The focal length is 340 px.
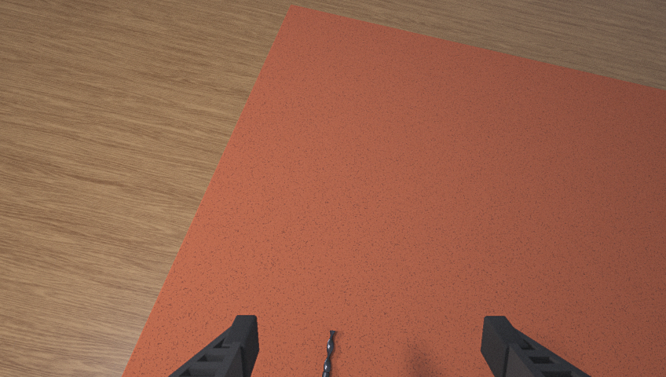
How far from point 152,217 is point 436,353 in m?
1.15

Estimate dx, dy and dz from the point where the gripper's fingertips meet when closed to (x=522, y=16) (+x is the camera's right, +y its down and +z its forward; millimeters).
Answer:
(1201, -1154, 2077)

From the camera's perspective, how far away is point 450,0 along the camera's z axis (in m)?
2.21

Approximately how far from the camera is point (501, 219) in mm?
468

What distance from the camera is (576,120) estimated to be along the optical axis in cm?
58.9

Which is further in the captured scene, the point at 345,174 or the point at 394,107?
the point at 394,107

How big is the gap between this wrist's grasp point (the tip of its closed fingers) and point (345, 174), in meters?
0.35

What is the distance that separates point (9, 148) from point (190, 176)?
0.68 meters

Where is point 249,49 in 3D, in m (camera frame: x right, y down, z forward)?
(-0.423, -0.700, 1.742)

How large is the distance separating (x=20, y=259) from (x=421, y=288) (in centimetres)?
131.6

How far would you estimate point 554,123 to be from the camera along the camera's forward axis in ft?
1.90

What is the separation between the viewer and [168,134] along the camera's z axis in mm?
1421

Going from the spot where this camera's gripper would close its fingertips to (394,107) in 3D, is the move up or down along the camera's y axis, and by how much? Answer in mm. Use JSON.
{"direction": "up", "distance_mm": 185}

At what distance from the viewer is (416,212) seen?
45.8cm

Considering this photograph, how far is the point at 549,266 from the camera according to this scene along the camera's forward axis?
0.44 meters

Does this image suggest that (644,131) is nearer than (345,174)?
No

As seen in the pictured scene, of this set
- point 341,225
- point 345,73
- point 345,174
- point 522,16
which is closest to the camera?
point 341,225

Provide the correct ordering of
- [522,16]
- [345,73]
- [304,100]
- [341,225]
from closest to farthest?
[341,225] < [304,100] < [345,73] < [522,16]

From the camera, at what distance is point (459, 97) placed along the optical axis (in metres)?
0.58

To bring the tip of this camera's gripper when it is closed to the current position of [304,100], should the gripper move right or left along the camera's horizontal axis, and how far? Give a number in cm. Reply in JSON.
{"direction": "left", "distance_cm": 5.8}

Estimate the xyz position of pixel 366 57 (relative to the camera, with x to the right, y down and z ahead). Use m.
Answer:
(0.059, -0.230, 0.607)

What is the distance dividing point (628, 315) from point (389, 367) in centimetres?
30.8

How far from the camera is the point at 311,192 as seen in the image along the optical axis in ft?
1.49

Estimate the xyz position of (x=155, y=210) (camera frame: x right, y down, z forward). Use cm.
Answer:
(-64.3, 7.8, 124.7)

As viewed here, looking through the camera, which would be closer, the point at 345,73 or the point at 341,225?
the point at 341,225

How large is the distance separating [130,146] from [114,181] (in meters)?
0.17

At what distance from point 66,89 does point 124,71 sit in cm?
24.2
